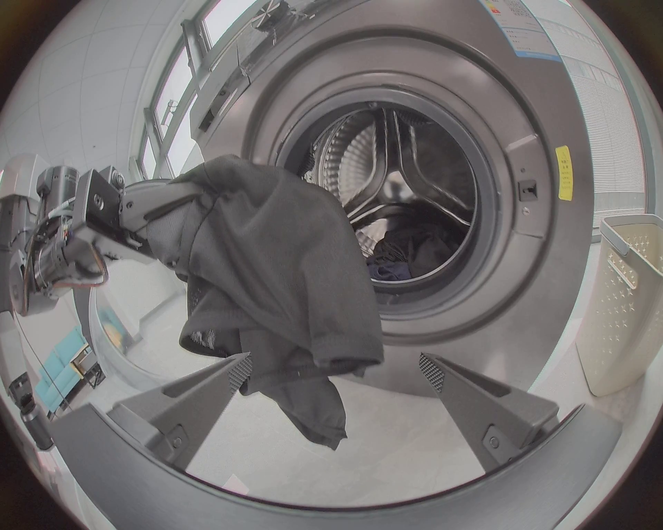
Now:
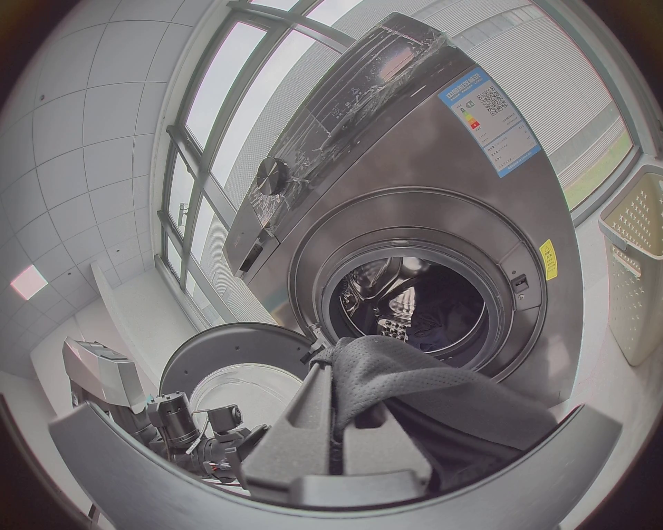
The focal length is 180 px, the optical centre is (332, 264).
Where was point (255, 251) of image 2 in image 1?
[220, 98]
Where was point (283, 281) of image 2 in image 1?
[239, 137]
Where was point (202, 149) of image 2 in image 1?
[211, 46]
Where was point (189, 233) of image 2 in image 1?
[171, 135]
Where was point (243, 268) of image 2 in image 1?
[203, 126]
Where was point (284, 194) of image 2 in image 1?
[276, 26]
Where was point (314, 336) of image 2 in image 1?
hidden
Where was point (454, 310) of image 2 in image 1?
[428, 242]
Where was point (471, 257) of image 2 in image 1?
[475, 128]
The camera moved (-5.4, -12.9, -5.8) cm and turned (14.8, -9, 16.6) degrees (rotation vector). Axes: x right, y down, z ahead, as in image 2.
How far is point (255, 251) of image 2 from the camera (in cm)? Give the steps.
Same point in image 1: (220, 98)
Lens distortion: too large to triangulate
Estimated depth ≈ 34.7 cm
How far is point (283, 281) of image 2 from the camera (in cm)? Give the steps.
Same point in image 1: (239, 137)
Lens distortion: too large to triangulate
Estimated depth ≈ 35.9 cm
